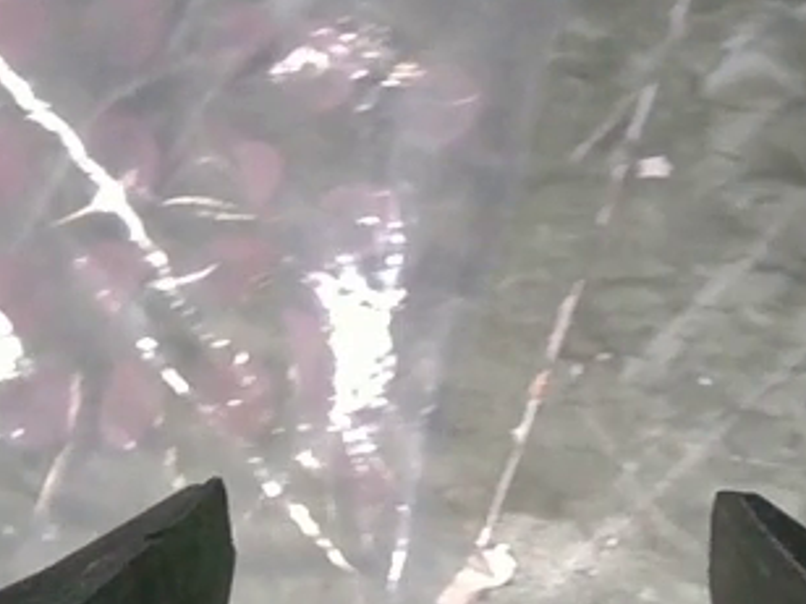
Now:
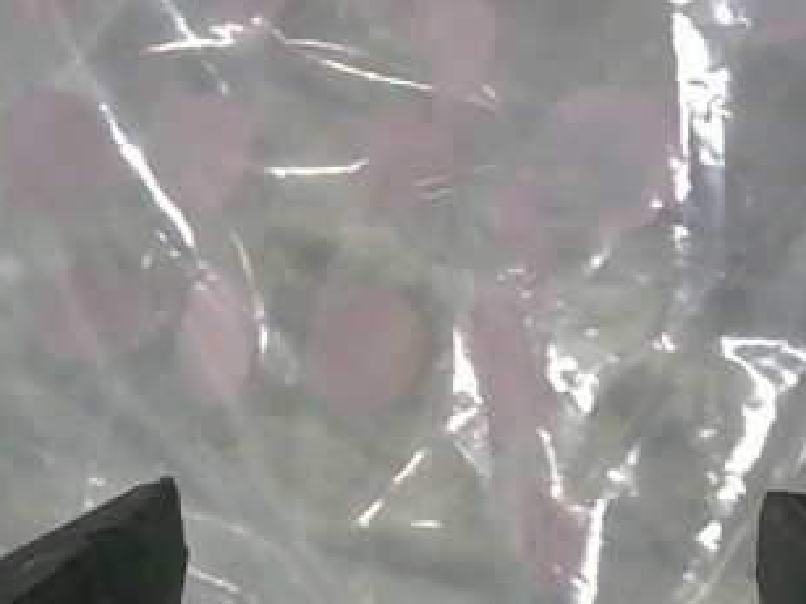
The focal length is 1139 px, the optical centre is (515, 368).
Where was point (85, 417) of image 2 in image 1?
[34, 506]
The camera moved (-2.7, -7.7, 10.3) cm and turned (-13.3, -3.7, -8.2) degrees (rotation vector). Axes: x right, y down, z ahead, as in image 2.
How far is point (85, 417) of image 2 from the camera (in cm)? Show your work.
In image 1: (34, 506)
Lens distortion: small
Corrected for the turn = (34, 506) rotated by (13.3, 3.7, 8.2) degrees = (120, 177)
Shift in y = 177 − 417 = -240 px
Pixels from centre = 177 − 368 = -191 px
Depth = (focal length × move down − pixels from centre × move ahead) ÷ shift = (1139 × (-7.7) − (-191) × 10.3) ÷ (-240) = (-8770.3 − (-1967.3)) ÷ (-240) = -6803 ÷ (-240) = 28.3 cm
